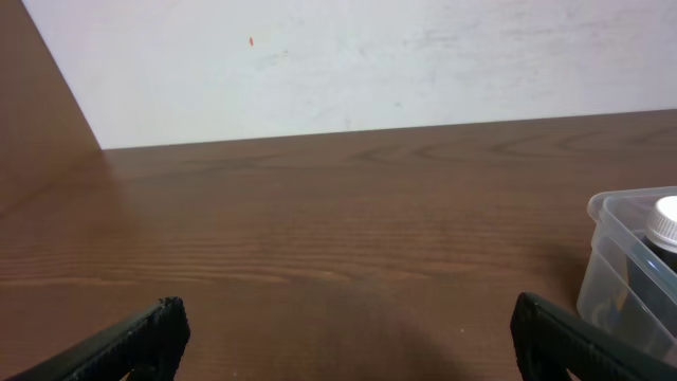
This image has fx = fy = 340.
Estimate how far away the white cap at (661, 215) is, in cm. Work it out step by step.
Actual size ~ 2.8 cm
Opposite edges: (661, 199), (661, 247)
Size in pixels = 247 - 199 = 48 px
Depth = focal length * actual size / size in pixels = 340 * 2.8 / 48 = 19.8 cm
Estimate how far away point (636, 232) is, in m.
0.21
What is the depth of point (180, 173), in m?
0.56
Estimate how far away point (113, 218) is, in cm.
46.2
